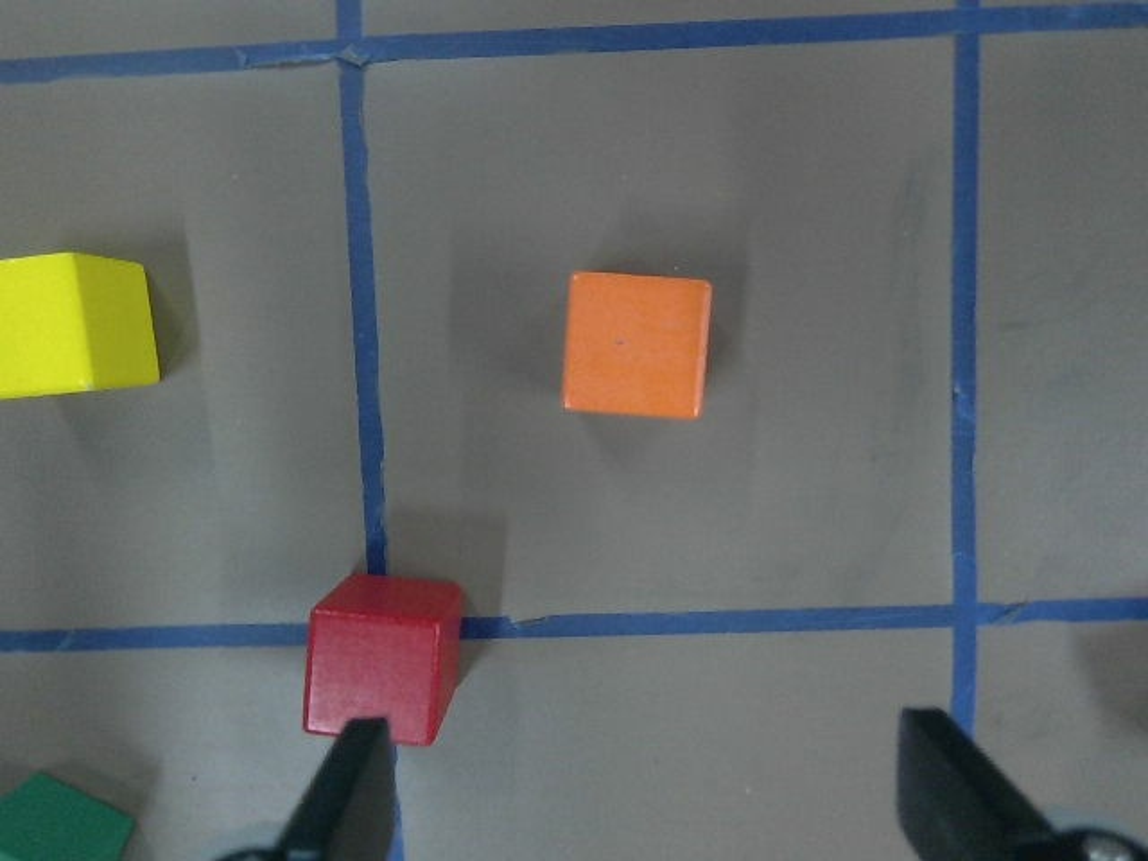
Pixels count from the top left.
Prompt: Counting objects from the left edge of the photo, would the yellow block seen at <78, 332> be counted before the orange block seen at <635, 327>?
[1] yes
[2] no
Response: [1]

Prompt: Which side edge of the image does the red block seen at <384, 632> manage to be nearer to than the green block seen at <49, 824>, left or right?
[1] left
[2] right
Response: [2]

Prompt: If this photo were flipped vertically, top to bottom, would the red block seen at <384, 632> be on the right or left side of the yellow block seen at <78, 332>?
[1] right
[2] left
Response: [1]

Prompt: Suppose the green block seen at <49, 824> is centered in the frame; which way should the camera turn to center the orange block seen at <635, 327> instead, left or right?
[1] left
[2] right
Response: [2]

